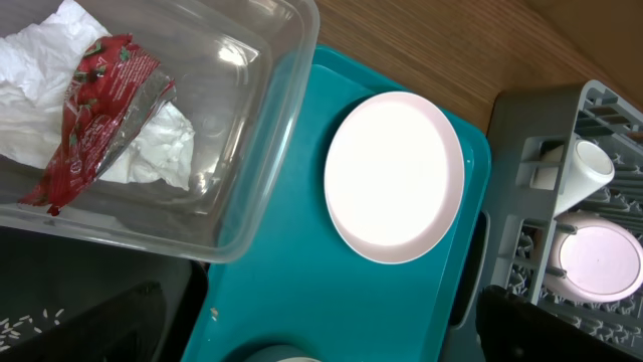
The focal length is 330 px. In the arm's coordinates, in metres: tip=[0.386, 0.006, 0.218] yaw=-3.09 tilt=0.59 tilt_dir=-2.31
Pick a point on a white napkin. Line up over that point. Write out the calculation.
White napkin: at (41, 51)
Spot straight below the gripper: (237, 223)
Error right in the image ~ -0.116 m
Error up in the image ~ 0.113 m
Image right, in the arm's axes = (cos(yaw), sin(yaw)) = (cos(-3.09), sin(-3.09)) = (-0.999, -0.052)
Image up, in the arm's axes = (-sin(yaw), cos(yaw)) = (0.052, -0.999)
Move = error right * image right + error up * image up = -0.116 * (-0.999, -0.052) + 0.113 * (0.052, -0.999) = (0.122, -0.107) m
Target = tip + move = (0.386, 0.006) + (0.122, -0.107) = (0.508, -0.101) m
Distance to move = sqrt(0.122**2 + (-0.107)**2) = 0.162 m
Already lined up (within 0.02 m)? 0.162 >= 0.02, so no
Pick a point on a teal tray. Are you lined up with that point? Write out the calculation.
Teal tray: at (302, 295)
Spot straight below the gripper: (237, 223)
Error right in the image ~ 0.085 m
Error up in the image ~ -0.098 m
Image right, in the arm's axes = (cos(yaw), sin(yaw)) = (cos(-3.09), sin(-3.09)) = (-0.999, -0.052)
Image up, in the arm's axes = (-sin(yaw), cos(yaw)) = (0.052, -0.999)
Move = error right * image right + error up * image up = 0.085 * (-0.999, -0.052) + (-0.098) * (0.052, -0.999) = (-0.090, 0.093) m
Target = tip + move = (0.386, 0.006) + (-0.090, 0.093) = (0.296, 0.099) m
Distance to move = sqrt((-0.090)**2 + 0.093**2) = 0.129 m
Lined up (within 0.02 m)? 0.129 >= 0.02, so no
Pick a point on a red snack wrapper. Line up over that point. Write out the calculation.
Red snack wrapper: at (119, 89)
Spot straight below the gripper: (237, 223)
Error right in the image ~ -0.070 m
Error up in the image ~ 0.087 m
Image right, in the arm's axes = (cos(yaw), sin(yaw)) = (cos(-3.09), sin(-3.09)) = (-0.999, -0.052)
Image up, in the arm's axes = (-sin(yaw), cos(yaw)) = (0.052, -0.999)
Move = error right * image right + error up * image up = -0.070 * (-0.999, -0.052) + 0.087 * (0.052, -0.999) = (0.074, -0.083) m
Target = tip + move = (0.386, 0.006) + (0.074, -0.083) = (0.460, -0.077) m
Distance to move = sqrt(0.074**2 + (-0.083)**2) = 0.111 m
Already lined up (within 0.02 m)? 0.111 >= 0.02, so no
